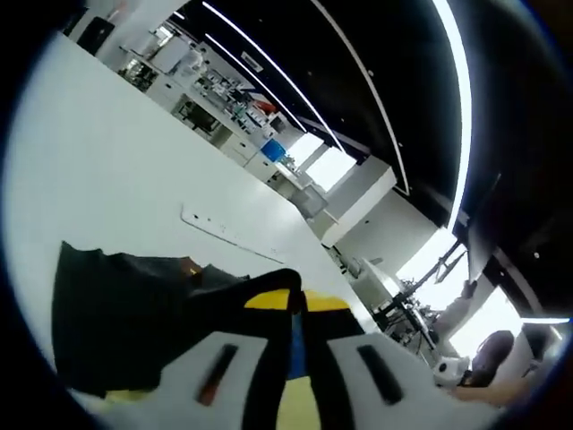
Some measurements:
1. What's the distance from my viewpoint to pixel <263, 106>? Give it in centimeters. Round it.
598 cm.
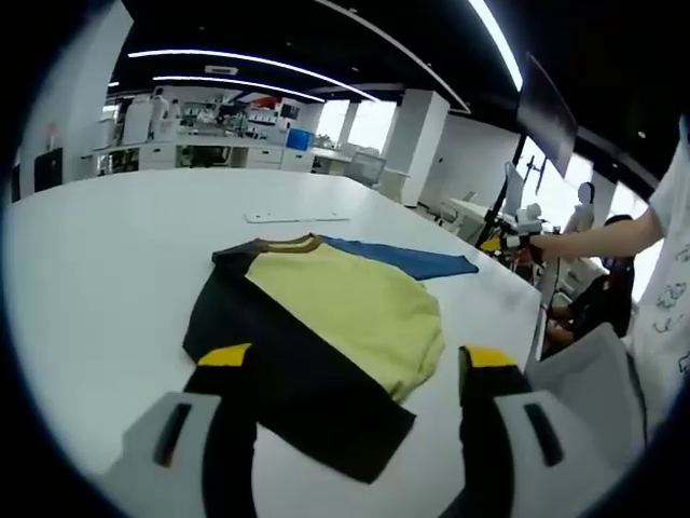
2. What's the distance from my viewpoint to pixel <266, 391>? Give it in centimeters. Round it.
16 cm.
